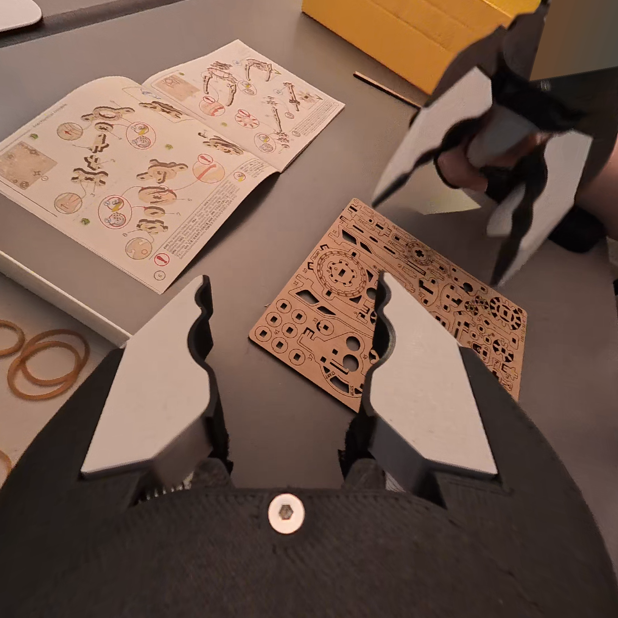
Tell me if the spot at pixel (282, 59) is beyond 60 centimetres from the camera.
no

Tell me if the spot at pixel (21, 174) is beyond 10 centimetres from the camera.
yes

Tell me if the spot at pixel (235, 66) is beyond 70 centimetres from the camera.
no

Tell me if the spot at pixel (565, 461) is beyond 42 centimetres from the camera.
no

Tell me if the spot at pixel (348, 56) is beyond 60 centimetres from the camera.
no

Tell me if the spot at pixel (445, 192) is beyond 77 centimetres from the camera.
no

